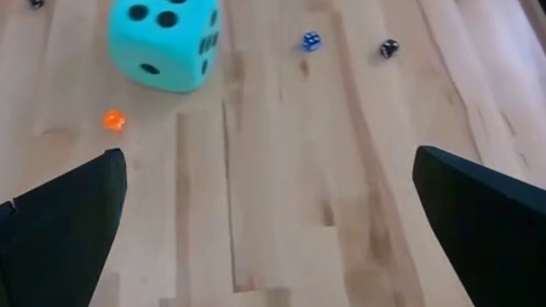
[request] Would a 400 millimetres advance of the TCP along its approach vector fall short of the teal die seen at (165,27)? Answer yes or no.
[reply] no
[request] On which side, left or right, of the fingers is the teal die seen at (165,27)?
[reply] left
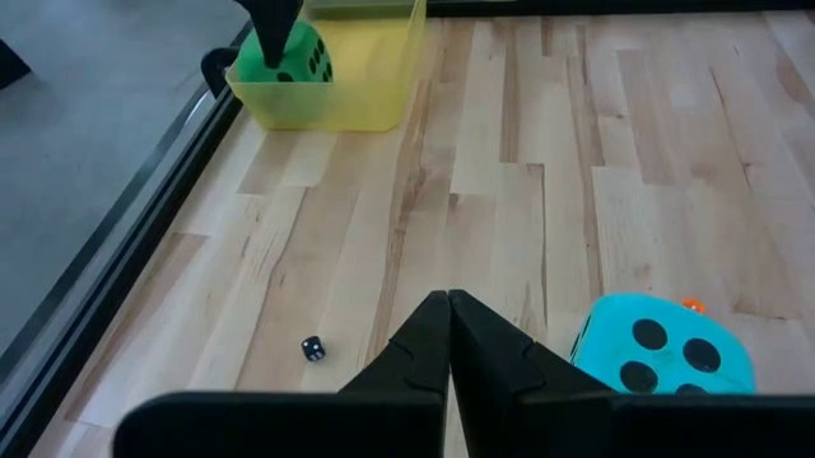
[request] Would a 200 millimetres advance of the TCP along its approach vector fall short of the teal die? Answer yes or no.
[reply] no
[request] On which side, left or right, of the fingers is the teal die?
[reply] right
